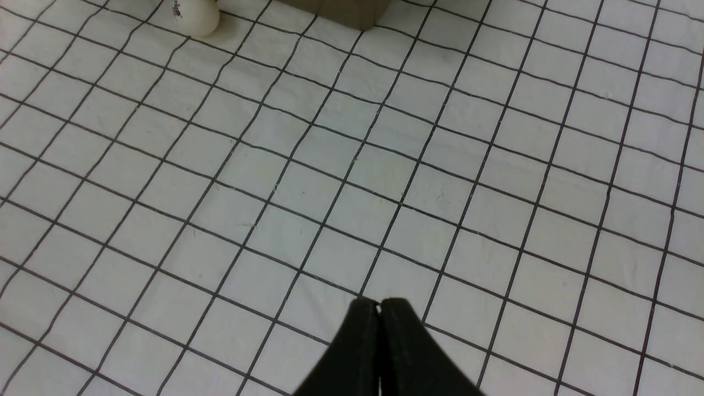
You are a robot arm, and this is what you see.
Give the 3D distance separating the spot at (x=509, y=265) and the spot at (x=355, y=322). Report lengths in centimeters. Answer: 28.8
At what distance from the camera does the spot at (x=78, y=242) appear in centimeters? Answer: 37.8
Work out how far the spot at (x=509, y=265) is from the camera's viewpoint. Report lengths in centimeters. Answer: 36.7
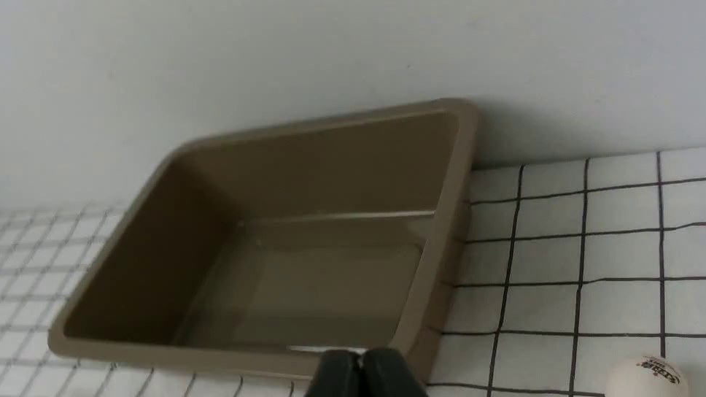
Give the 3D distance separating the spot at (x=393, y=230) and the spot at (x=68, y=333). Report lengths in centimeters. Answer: 24.0
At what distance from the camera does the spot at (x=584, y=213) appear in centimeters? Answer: 43.8
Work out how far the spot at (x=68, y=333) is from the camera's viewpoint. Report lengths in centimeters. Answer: 44.8
